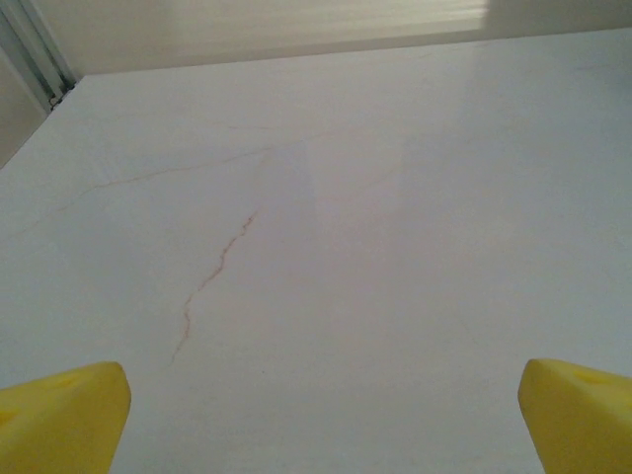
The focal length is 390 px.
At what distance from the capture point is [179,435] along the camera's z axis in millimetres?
153

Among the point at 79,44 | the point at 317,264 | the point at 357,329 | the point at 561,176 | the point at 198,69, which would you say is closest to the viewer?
the point at 357,329

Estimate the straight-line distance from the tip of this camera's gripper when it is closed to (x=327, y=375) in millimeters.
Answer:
75

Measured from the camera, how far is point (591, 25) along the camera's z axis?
0.393m

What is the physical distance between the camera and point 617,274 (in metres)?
0.184

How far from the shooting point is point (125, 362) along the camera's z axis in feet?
0.581

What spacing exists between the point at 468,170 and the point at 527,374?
0.176 meters

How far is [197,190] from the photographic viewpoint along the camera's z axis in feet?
0.846

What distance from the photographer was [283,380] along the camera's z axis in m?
0.165

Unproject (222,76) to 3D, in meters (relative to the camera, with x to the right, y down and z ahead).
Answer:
(-0.091, -0.155, 0.374)

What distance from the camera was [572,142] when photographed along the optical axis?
0.255 m

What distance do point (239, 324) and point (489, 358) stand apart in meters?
0.112

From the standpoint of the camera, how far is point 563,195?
223mm

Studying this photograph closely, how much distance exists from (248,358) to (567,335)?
139mm

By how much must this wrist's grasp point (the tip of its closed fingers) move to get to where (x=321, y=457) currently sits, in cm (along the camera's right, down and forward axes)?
(0.0, 4.7, 5.0)

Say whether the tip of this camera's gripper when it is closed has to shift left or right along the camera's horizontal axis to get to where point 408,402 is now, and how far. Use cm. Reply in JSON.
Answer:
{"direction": "right", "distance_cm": 3.5}

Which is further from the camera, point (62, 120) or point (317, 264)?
point (62, 120)

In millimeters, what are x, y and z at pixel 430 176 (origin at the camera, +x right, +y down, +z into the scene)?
(72, -38, 245)

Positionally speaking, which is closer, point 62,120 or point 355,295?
point 355,295

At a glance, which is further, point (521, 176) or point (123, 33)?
point (123, 33)

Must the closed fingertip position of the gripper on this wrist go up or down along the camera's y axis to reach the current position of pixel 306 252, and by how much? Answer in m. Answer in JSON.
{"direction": "up", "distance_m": 0.026}

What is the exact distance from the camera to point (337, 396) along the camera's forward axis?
6.22 inches

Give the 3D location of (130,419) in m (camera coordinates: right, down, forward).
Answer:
(-0.077, 0.076, 0.159)

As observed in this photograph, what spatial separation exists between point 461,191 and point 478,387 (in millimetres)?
120

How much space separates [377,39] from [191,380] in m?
0.379

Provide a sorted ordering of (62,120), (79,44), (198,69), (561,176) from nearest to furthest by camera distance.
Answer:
(561,176) < (62,120) < (198,69) < (79,44)

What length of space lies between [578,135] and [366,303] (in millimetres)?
196
